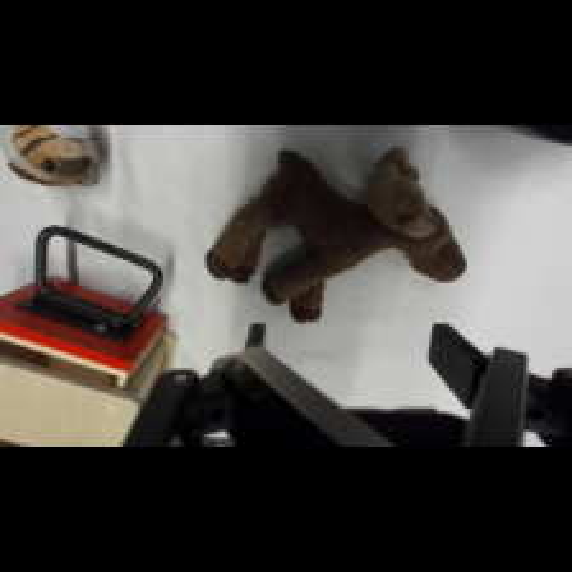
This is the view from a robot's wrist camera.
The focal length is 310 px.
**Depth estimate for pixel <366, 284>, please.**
Its depth is about 31.7 cm.

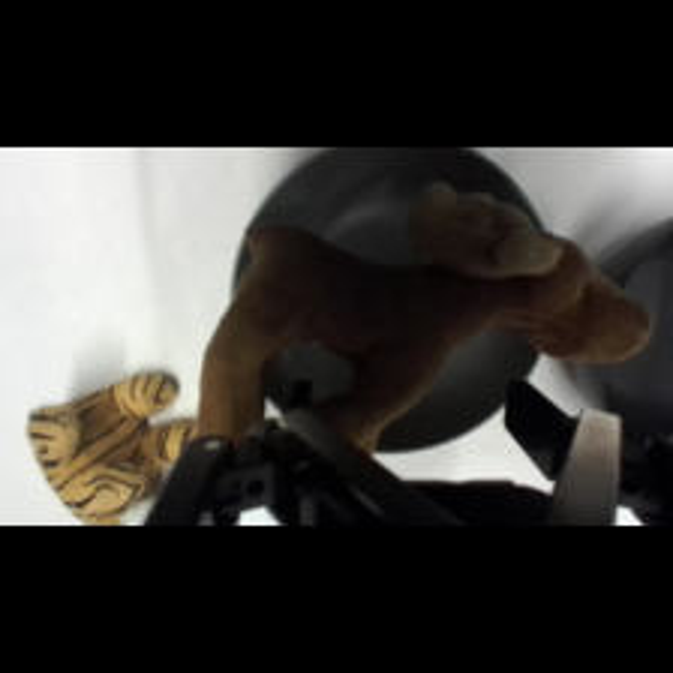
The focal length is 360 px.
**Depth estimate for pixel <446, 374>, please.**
Its depth is about 24.3 cm.

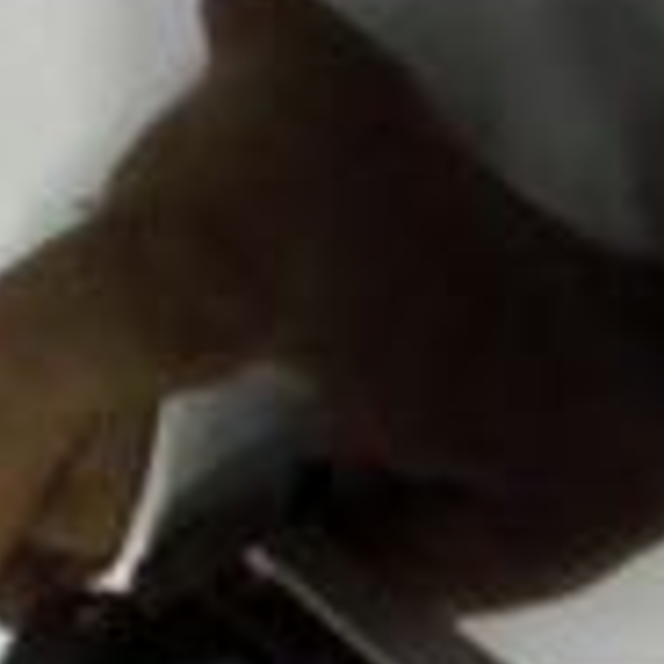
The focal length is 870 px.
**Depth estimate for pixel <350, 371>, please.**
Its depth is about 12.5 cm.

